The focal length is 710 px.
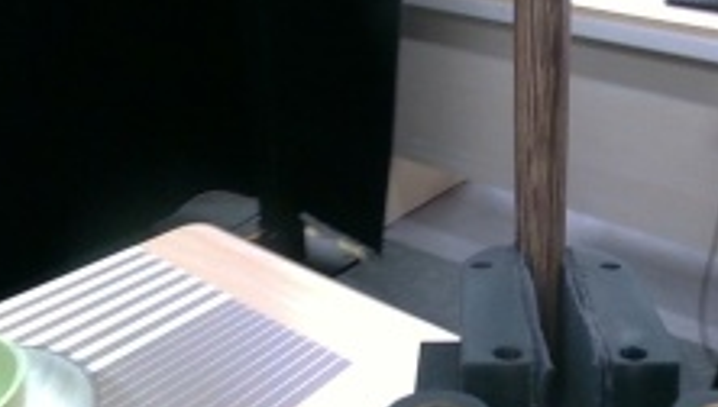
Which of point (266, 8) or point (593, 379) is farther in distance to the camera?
point (266, 8)

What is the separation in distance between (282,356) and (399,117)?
143.6cm

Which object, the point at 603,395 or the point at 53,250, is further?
the point at 53,250

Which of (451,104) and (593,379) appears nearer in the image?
(593,379)

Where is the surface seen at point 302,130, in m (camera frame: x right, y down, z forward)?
(-0.125, -0.170, 1.734)

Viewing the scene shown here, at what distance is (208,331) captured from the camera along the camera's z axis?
622 millimetres

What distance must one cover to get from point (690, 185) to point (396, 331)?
1104 millimetres

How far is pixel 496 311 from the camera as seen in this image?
3.39 inches

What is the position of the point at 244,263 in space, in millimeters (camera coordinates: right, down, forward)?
(-110, 61, 724)

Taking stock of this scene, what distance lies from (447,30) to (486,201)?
70.2 centimetres

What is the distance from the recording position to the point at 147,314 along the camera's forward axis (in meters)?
0.649

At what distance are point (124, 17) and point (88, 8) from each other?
0.282 ft

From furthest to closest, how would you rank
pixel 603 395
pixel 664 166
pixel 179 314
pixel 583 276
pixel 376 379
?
pixel 664 166 > pixel 179 314 > pixel 376 379 > pixel 583 276 > pixel 603 395

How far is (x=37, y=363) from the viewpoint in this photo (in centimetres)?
55.0

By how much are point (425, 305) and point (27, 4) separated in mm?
1072

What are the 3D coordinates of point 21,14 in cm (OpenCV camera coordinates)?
(-65.1, -36.7, 154.0)

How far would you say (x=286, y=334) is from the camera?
24.12 inches

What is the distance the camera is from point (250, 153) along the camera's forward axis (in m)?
1.886

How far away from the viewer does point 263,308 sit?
648 mm

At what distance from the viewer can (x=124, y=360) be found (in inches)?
23.27

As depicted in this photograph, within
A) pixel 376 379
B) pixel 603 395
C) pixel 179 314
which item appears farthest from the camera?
pixel 179 314

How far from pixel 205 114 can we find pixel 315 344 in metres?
1.442

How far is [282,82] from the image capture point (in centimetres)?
171.2
